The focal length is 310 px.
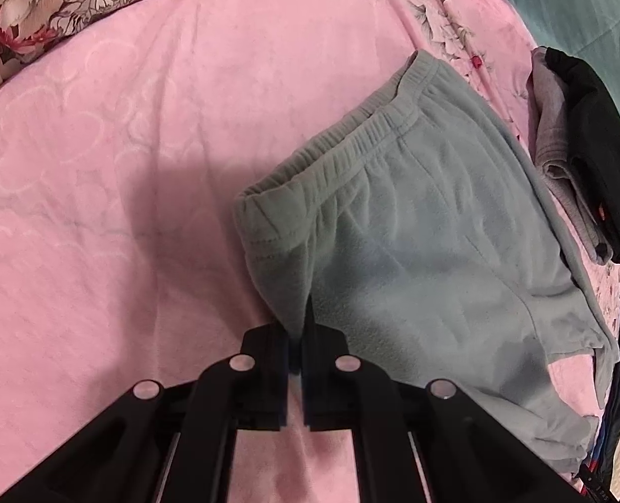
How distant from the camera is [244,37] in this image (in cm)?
14.9

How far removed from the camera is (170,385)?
4.07 inches

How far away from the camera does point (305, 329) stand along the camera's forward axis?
102mm

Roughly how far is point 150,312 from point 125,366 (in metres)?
0.025

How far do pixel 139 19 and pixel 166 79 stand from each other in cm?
5.5

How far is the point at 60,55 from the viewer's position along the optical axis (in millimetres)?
97

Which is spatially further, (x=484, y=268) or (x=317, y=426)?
(x=484, y=268)

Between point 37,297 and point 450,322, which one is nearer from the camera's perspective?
point 37,297

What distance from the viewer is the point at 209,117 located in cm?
13.3

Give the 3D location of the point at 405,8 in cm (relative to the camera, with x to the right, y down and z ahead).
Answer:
(9.6, -22.6, 21.4)

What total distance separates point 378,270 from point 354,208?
3.2 centimetres

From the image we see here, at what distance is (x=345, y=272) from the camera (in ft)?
0.459

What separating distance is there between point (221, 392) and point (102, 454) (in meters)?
0.035

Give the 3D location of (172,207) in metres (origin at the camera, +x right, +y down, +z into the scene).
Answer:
(-0.057, -0.018, 0.119)

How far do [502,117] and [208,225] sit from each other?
0.280 m

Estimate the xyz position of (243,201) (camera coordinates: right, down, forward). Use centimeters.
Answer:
(-2.7, -2.0, 12.4)

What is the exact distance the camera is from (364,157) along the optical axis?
6.21 inches

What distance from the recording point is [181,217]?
0.392ft

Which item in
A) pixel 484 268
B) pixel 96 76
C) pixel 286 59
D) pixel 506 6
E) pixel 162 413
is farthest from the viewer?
pixel 506 6

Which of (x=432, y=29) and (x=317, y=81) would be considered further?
(x=432, y=29)

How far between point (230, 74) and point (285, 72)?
1.30 inches

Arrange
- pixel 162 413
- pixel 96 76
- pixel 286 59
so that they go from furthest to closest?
pixel 286 59
pixel 96 76
pixel 162 413

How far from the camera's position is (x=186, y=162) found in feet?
0.407
